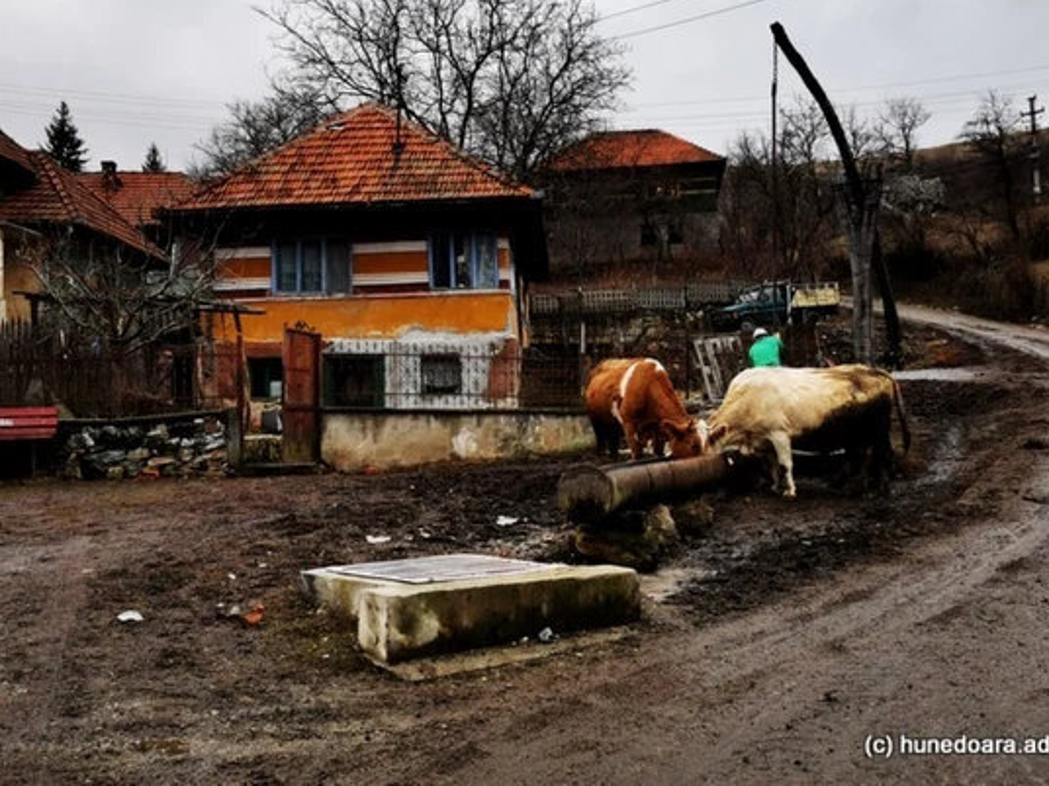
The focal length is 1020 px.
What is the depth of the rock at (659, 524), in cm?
886.7
